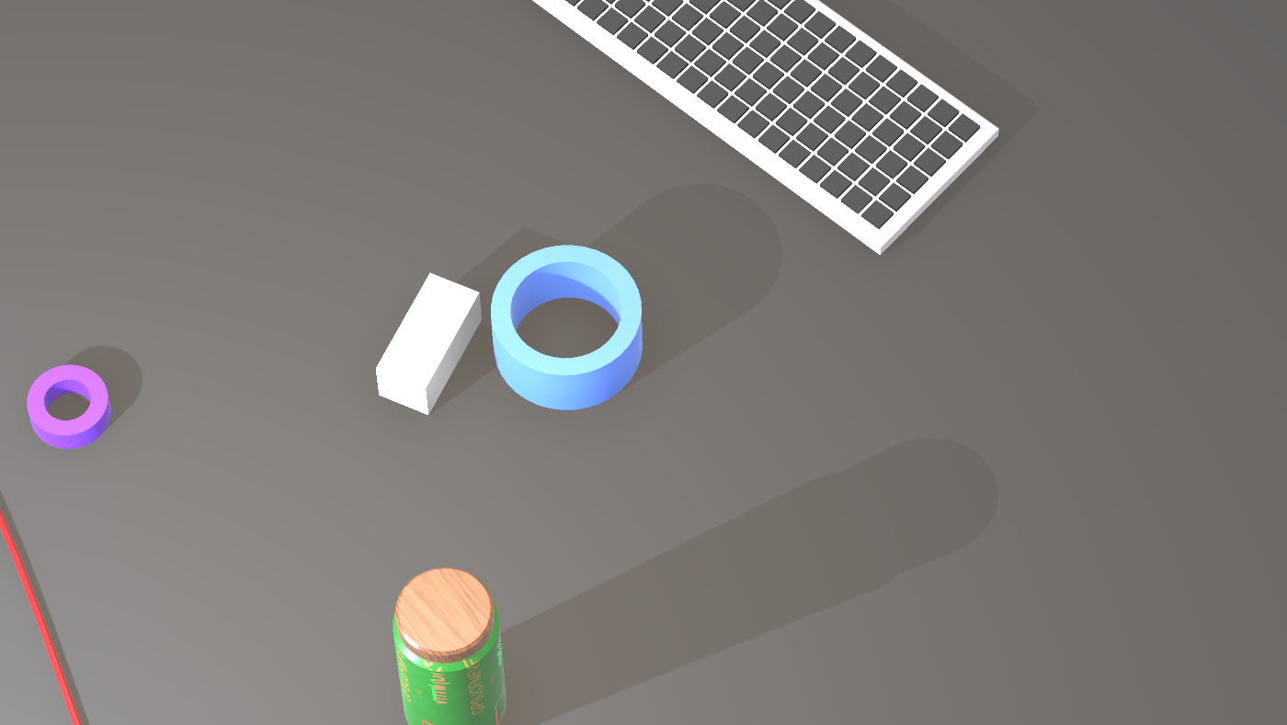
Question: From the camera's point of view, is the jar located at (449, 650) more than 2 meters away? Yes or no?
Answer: yes

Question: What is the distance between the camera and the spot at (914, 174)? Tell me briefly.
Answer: 3.09 meters.

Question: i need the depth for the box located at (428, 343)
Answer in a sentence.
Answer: The camera is 3.01 meters from the box located at (428, 343).

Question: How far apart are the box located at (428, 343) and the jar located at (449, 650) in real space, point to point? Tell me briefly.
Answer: Straight line: 0.30 meters.

